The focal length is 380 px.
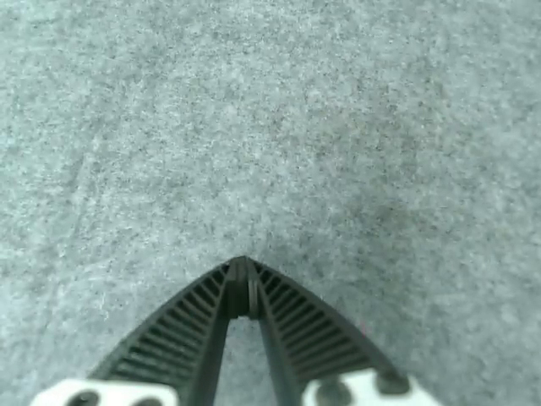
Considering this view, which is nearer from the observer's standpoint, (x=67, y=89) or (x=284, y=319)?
(x=284, y=319)

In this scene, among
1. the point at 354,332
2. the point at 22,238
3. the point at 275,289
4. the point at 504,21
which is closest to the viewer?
the point at 354,332

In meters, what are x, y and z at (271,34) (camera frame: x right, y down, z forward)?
(0.001, -0.084, 0.189)

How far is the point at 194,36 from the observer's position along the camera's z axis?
0.609 feet

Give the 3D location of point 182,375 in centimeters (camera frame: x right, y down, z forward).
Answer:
(-1.8, 3.7, 8.1)

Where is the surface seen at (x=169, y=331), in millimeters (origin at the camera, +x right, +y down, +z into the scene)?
(-25, 31, 95)

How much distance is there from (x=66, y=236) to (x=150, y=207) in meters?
0.035

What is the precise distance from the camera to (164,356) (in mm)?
87

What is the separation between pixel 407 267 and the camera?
16.1 cm

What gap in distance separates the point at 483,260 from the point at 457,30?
120 millimetres

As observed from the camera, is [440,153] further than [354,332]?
Yes

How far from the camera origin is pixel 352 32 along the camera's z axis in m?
0.193

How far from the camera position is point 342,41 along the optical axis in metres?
0.191

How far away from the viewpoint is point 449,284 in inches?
6.30

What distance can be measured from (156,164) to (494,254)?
0.151 m

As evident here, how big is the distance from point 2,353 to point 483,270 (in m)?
0.193

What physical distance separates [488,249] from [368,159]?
6.4cm

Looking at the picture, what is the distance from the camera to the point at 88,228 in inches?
6.14

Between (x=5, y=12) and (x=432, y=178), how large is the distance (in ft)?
0.712

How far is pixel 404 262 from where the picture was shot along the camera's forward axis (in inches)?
6.35

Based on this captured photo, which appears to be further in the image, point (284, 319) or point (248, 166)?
point (248, 166)

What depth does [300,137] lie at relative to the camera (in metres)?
0.174

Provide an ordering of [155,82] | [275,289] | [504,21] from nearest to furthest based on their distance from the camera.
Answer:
[275,289] → [155,82] → [504,21]
